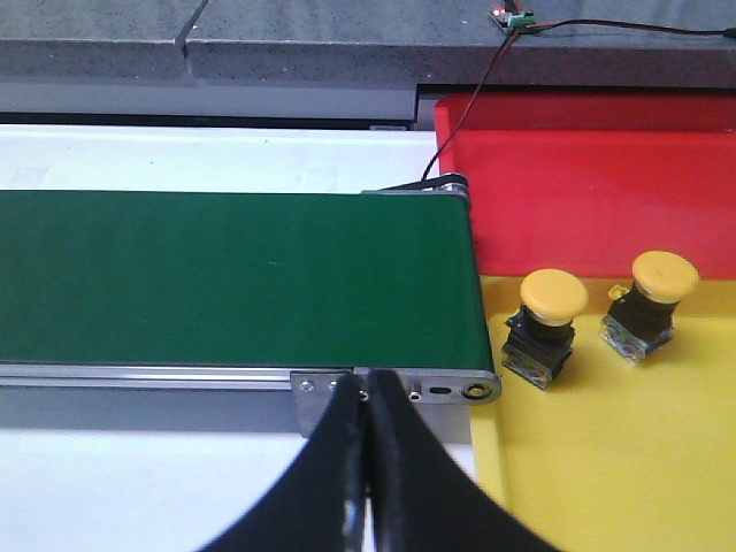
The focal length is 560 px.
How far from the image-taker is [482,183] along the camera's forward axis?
0.533 meters

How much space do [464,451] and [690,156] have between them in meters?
0.397

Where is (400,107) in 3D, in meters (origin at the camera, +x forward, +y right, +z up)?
(0.592, 0.038, 0.162)

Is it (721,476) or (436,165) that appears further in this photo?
(436,165)

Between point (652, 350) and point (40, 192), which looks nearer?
point (652, 350)

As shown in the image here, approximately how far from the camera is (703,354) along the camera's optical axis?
395 mm

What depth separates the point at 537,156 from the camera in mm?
560

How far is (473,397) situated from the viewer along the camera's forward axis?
315 millimetres

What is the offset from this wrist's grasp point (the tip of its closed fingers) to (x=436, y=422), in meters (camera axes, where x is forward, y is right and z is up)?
(0.245, 0.043, -0.070)

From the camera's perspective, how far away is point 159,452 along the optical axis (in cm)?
35.0

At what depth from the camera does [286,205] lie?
0.401 m

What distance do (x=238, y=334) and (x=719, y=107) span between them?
1.718 feet

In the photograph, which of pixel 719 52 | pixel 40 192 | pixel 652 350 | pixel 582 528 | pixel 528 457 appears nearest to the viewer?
pixel 582 528

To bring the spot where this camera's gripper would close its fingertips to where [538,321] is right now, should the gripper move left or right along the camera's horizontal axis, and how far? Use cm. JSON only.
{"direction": "right", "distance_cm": 10.0}

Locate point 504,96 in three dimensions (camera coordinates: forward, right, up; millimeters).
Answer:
(567, 140, 166)

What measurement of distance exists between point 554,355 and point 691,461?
98mm

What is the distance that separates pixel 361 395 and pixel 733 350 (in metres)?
0.394

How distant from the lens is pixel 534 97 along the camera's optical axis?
56.6 cm

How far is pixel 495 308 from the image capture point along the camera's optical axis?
1.377ft

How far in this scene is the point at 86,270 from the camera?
1.177 ft

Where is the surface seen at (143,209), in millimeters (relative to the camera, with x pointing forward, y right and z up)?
(397, -154, 37)

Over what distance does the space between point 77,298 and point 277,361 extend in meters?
0.133

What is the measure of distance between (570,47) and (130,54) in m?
0.408

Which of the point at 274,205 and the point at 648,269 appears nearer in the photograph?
the point at 648,269

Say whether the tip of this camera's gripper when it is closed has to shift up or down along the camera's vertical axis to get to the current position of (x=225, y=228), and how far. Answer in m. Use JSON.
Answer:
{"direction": "up", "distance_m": 0.055}

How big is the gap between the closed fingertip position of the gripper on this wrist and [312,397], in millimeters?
211

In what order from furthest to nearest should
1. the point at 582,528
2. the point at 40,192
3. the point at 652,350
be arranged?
the point at 40,192, the point at 652,350, the point at 582,528
